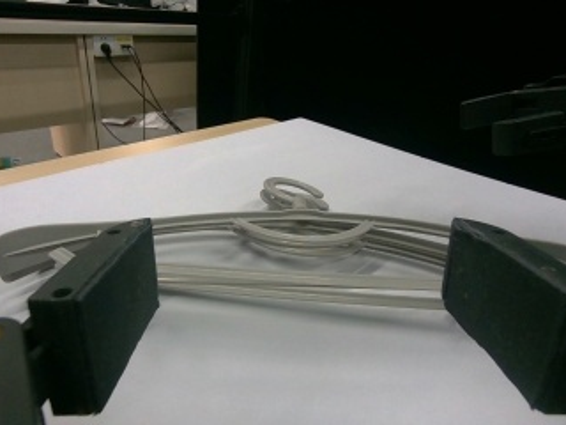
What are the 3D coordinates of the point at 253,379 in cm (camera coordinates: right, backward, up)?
(-1.8, -23.1, -10.1)

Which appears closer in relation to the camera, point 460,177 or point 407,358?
point 407,358

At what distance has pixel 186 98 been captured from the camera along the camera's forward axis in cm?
194.6

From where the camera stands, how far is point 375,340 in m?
0.269

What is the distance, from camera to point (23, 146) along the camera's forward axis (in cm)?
210.9

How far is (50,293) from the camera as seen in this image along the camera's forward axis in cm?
6.4

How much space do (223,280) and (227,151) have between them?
315 millimetres

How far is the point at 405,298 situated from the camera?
0.276 metres

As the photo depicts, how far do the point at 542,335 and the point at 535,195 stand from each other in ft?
1.738

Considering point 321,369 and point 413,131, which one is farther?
point 413,131

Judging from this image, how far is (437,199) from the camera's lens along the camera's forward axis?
0.480m

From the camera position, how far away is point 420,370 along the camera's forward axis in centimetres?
25.0

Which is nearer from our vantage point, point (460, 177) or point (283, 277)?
point (283, 277)

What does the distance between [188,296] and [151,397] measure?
3.31 inches

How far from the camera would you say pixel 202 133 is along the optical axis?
0.668m

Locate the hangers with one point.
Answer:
[294, 239]

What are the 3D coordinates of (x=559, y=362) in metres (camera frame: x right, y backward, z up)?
(0.050, -0.070, -0.027)

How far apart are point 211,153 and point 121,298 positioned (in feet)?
1.595
